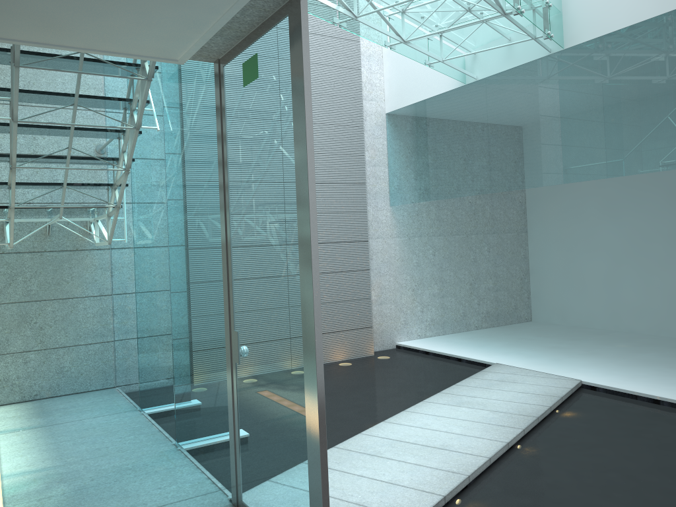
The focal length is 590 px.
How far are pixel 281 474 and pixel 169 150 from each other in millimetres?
2000

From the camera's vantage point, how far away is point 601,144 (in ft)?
14.6

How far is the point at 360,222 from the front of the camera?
6.30m

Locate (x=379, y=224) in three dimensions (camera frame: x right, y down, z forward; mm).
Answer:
(470, -104, 6663)

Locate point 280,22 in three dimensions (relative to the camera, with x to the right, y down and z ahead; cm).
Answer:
(-21, -77, 213)

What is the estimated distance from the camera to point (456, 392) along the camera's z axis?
445cm

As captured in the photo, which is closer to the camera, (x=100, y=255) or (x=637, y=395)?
(x=637, y=395)

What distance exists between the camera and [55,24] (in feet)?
6.86

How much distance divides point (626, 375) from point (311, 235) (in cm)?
384

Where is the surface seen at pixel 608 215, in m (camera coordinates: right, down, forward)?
(3.19, -0.21, 6.91)

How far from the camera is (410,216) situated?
6.90 m

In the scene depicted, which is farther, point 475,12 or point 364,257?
point 364,257

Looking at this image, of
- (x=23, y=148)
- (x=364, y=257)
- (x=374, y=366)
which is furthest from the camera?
(x=364, y=257)

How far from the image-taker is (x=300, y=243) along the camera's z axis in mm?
2051

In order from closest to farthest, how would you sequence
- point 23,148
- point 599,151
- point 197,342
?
1. point 197,342
2. point 599,151
3. point 23,148

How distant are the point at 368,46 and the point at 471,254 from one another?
9.31 feet

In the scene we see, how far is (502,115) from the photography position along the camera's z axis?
17.3 feet

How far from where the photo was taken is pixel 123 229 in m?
4.63

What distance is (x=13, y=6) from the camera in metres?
1.93

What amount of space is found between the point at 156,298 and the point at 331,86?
329cm

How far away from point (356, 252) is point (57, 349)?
3000 mm

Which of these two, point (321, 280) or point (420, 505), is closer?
point (420, 505)

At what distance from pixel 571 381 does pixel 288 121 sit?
3601 mm
